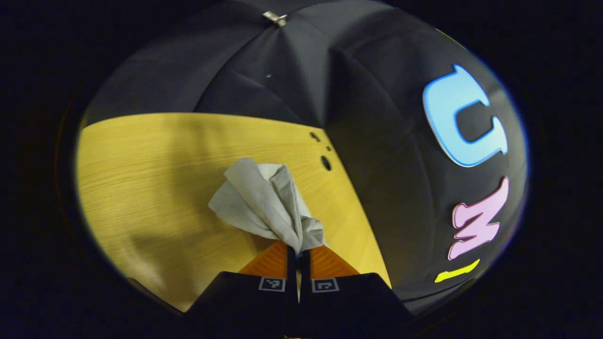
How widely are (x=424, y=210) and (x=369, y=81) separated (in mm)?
441

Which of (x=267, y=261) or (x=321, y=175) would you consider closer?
(x=267, y=261)

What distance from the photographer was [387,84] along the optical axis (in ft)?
0.931

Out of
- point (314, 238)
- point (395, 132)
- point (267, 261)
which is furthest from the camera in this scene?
point (395, 132)

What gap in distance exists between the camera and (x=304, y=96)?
1.365 ft

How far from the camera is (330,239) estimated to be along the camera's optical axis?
27.2 centimetres

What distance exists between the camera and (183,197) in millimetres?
121

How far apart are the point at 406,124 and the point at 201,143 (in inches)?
17.44

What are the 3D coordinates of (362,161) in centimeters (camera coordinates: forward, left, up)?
(44.7, -19.2, 3.7)

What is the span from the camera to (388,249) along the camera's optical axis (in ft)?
1.317

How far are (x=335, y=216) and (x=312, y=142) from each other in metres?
0.230

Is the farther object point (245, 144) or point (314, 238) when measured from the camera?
point (245, 144)

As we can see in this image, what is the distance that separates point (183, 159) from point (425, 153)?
492 millimetres

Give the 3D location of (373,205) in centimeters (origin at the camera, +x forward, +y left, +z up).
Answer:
(44.6, -23.9, -12.5)

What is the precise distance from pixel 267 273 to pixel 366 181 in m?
0.446

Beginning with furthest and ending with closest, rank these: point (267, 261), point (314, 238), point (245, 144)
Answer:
1. point (245, 144)
2. point (314, 238)
3. point (267, 261)

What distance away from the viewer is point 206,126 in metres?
0.183

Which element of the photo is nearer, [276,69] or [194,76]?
[194,76]

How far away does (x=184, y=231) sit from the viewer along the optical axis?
10.3 centimetres

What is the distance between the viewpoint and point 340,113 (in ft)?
1.419

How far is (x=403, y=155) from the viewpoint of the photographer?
13.63 inches

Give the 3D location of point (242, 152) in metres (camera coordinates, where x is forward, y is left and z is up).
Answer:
(0.213, 0.088, 0.033)

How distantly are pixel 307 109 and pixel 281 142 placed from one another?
0.231 metres
